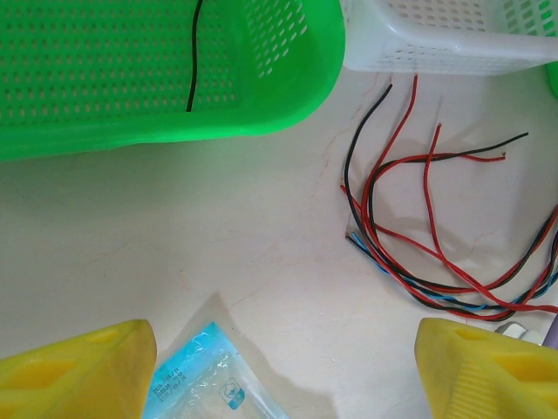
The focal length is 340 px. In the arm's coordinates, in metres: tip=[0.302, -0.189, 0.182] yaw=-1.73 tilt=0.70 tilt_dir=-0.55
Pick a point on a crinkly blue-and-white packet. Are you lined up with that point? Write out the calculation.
Crinkly blue-and-white packet: at (204, 375)
Going straight down, the gripper lands at: (216, 300)
Error right in the image ≈ -0.008 m
Error up in the image ≈ -0.051 m
Image right, in the arm's axes = (cos(yaw), sin(yaw)) = (cos(-1.73), sin(-1.73)) = (-0.159, -0.987)
Image up, in the arm's axes = (-sin(yaw), cos(yaw)) = (0.987, -0.159)
Move = error right × image right + error up × image up = -0.008 × (-0.159, -0.987) + (-0.051) × (0.987, -0.159) = (-0.049, 0.016) m
Goal = tip + move = (0.302, -0.189) + (-0.049, 0.016) = (0.253, -0.173) m
Length of the move = √((-0.049)² + 0.016²) = 0.052 m
Lined up (within 0.02 m)? 0.052 ≥ 0.02, so no
